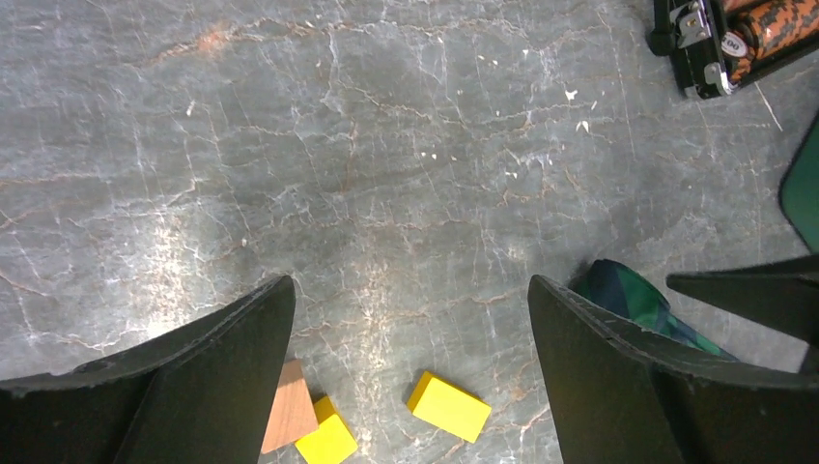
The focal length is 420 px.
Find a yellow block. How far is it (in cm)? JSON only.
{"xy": [441, 405], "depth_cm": 25.6}
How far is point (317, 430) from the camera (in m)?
0.215
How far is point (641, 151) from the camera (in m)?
0.326
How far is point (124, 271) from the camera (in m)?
0.202
